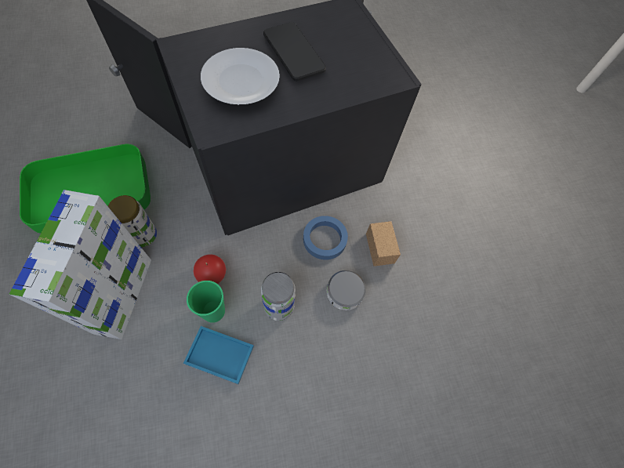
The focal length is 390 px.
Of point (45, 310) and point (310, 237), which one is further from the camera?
point (310, 237)

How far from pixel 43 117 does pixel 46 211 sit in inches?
11.84

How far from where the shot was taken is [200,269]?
0.840 metres

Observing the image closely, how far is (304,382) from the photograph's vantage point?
0.811 meters

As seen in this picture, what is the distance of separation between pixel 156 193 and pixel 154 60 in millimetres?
315

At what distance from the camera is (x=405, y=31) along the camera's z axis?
4.284ft

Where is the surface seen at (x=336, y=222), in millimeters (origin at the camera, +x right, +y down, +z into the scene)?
(60, -28, 951)

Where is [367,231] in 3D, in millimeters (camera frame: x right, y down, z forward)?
(134, -6, 952)

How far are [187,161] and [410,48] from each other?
799mm

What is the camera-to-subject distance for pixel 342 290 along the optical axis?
2.840 ft

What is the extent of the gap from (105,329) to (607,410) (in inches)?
40.57

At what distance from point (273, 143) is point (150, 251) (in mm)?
420

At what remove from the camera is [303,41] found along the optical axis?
0.767 meters

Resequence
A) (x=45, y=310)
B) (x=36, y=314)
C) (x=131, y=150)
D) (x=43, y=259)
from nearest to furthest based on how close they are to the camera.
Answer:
(x=43, y=259) < (x=45, y=310) < (x=36, y=314) < (x=131, y=150)

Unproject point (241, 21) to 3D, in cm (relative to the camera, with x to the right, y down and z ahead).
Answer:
(-14.1, -42.8, 79.4)

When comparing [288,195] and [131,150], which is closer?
[288,195]

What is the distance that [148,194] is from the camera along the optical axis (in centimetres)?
96.2

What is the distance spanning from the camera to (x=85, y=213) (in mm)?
636

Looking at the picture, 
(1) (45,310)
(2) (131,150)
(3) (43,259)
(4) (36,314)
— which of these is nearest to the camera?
(3) (43,259)

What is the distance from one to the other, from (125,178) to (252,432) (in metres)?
0.673

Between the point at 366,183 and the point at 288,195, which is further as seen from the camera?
the point at 366,183

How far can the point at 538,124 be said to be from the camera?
1.161m

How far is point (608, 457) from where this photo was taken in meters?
0.784
